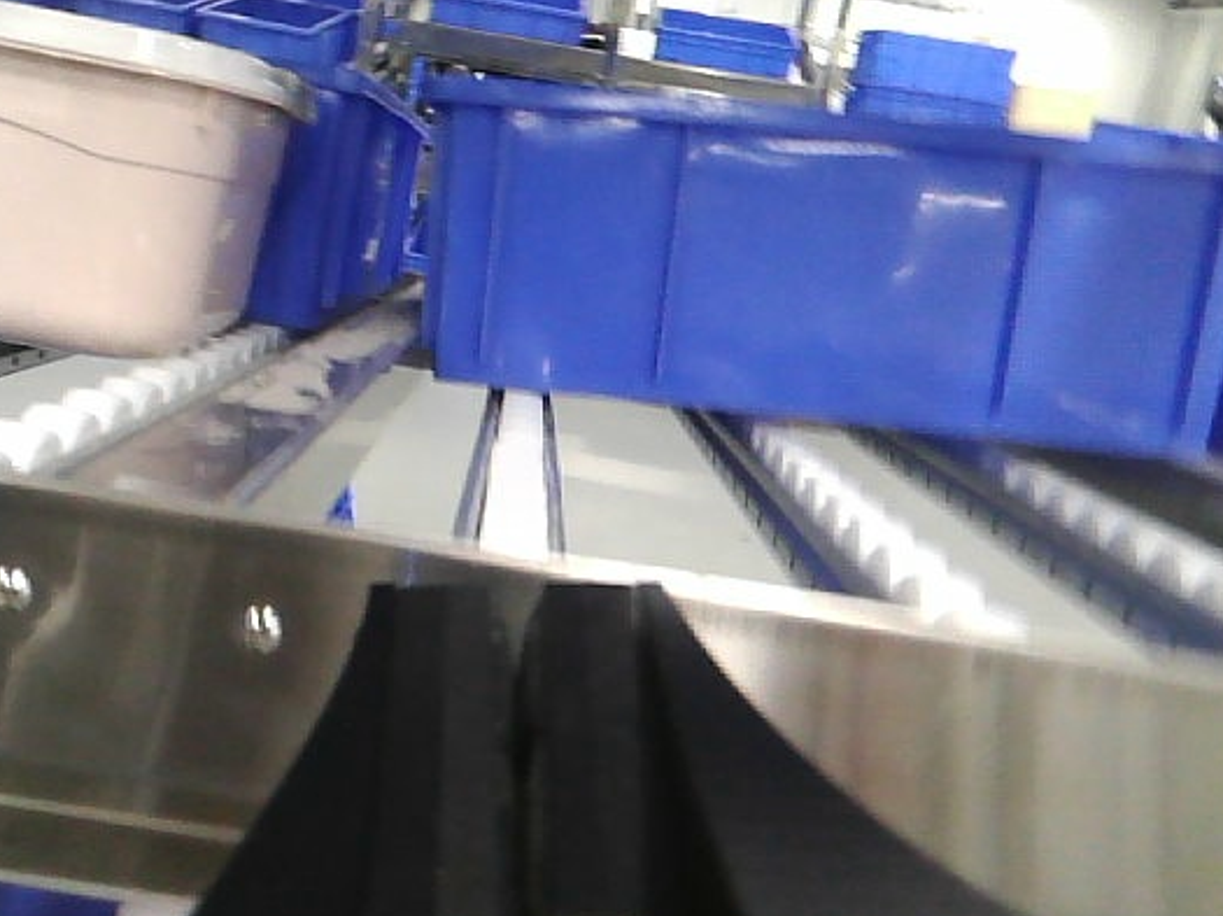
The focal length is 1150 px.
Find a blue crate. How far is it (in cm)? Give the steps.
Location: (832, 259)
Opposite edges: (818, 418), (843, 118)
Apparent size = √((843 - 818)² + (418 - 118)²) = 301 px
Physical size ≈ 16.1 cm
Depth = focal length · physical size / apparent size = 1150 · 16.1 / 301 = 61.5 cm
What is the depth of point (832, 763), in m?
0.25
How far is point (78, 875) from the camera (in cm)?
26.6
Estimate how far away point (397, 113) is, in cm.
82.9
